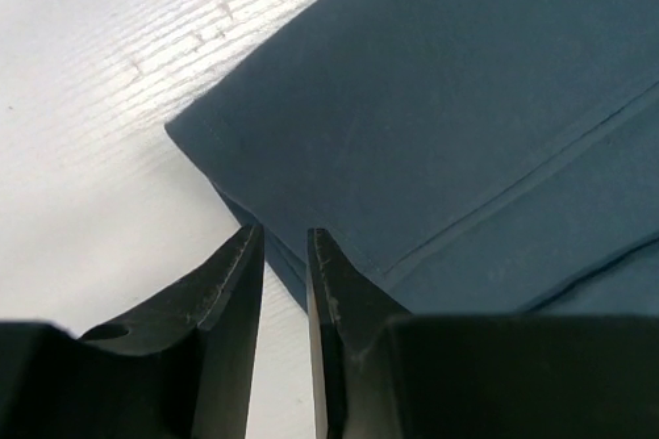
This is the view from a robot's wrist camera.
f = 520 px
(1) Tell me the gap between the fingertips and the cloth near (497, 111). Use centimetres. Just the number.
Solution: 13.6
